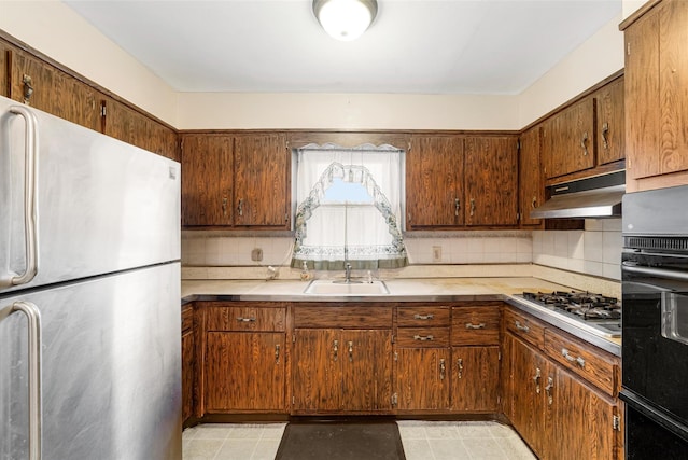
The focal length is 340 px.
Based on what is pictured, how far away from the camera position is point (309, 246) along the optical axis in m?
2.90

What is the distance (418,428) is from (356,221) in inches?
62.2

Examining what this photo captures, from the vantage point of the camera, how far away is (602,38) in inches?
76.3

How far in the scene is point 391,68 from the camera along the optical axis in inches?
93.6

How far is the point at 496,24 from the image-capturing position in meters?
1.89

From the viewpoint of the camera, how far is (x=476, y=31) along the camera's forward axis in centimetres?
196

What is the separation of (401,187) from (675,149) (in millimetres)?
1855

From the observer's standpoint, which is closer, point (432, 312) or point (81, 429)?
point (81, 429)

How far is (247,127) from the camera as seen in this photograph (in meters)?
2.79

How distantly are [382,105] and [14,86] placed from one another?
2.23 m

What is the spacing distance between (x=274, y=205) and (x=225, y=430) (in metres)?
1.61

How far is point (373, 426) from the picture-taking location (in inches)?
89.4

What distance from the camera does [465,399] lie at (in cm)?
228

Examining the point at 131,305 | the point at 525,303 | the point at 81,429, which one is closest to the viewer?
the point at 81,429

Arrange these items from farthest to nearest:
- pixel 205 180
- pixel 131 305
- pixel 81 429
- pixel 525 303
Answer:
pixel 205 180 > pixel 525 303 > pixel 131 305 > pixel 81 429

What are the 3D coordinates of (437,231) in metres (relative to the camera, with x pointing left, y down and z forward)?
(-0.77, 0.01, 2.79)

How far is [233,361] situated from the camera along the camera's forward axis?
2296 millimetres

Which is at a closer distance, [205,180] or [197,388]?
[197,388]

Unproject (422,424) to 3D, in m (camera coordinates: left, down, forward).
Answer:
(-0.53, 1.32, 2.31)

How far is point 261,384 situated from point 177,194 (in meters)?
1.41

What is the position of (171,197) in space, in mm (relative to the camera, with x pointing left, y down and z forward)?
(769, -144, 1522)

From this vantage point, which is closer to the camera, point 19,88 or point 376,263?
point 19,88

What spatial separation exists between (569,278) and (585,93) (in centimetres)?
128
